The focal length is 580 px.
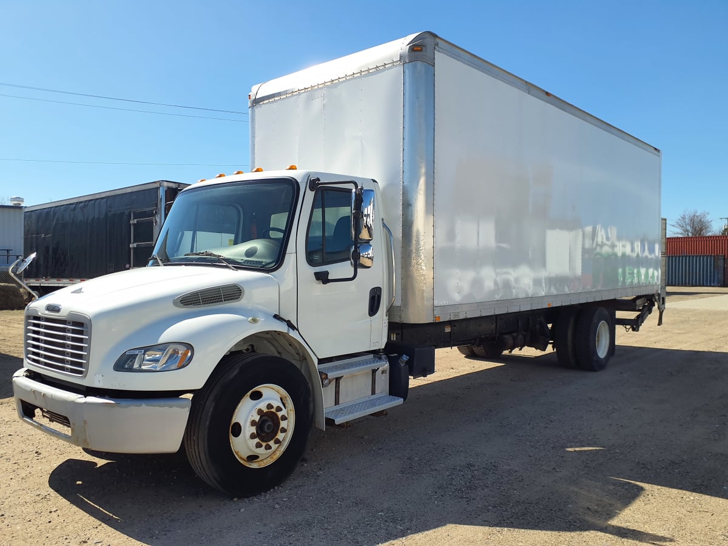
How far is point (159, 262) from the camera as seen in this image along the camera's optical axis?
5.26m

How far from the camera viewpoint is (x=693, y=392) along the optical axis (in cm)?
820

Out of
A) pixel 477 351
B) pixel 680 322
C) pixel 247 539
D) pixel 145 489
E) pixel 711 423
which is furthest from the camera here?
pixel 680 322

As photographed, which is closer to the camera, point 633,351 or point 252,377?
point 252,377

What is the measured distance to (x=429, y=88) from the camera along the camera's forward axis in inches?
228

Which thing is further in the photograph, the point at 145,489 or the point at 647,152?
the point at 647,152

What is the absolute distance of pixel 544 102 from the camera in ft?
25.9

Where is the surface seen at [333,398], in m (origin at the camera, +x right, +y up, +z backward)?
(-0.27, -1.14, -5.21)

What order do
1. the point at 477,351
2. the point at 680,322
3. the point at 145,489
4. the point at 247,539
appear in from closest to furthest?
1. the point at 247,539
2. the point at 145,489
3. the point at 477,351
4. the point at 680,322

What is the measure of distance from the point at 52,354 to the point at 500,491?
3.60 m

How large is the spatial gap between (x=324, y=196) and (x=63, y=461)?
131 inches

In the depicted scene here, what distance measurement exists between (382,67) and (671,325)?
1444 cm

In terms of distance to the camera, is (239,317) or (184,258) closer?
(239,317)

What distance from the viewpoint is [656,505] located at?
4.38 meters

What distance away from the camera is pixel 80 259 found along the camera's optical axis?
49.9 ft

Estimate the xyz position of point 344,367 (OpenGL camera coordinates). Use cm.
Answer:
(-18, -87, -534)

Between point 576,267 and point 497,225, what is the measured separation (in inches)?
95.3

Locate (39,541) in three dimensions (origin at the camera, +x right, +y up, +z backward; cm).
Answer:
(-208, -172, -370)

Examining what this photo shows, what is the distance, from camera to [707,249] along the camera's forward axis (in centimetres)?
4328

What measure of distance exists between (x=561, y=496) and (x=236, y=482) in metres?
2.51

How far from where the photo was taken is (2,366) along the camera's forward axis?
9.52 m

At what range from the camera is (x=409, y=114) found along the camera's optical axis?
18.9 ft

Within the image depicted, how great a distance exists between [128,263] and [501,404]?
31.3 ft
